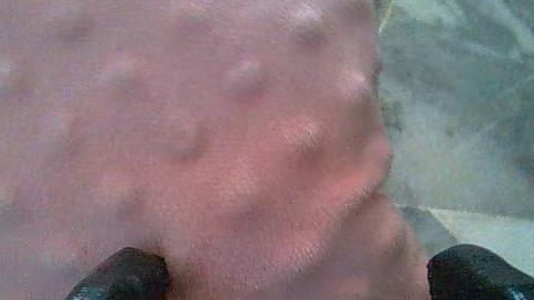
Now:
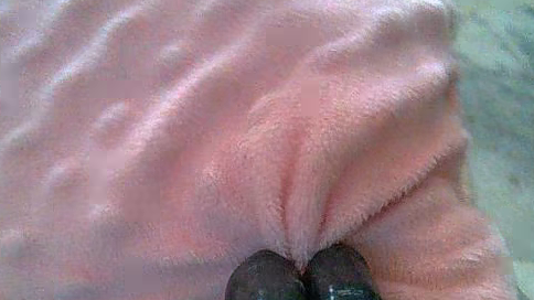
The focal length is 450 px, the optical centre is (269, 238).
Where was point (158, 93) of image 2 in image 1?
out of view
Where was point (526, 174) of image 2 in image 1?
[461, 126]
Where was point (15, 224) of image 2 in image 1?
out of view
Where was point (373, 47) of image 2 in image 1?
out of view
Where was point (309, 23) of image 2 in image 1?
out of view
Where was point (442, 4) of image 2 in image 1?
out of view
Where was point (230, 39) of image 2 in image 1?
out of view
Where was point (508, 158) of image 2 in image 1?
[444, 110]
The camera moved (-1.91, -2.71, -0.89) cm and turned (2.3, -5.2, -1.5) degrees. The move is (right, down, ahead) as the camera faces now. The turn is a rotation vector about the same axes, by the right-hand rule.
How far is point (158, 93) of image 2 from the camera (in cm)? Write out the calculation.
Match in image 1: out of view, so can't triangulate
Depth ≈ 11.7 cm
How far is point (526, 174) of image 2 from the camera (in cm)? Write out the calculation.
Match in image 1: (461, 126)
Lens distortion: small
With the camera's turn undone = (461, 126) rotated by (-2.3, 5.2, 1.5) degrees = (512, 146)
Shift in y = 146 - 174 = -28 px
Pixels from centre = 146 - 238 = -92 px
Depth = (focal length · move down - pixels from centre · move ahead) / shift = (450 · (-2.71) - (-92) · (-0.89)) / (-28) = (-1219.5 - 81.88) / (-28) = -1301.38 / (-28) = 46.5 cm
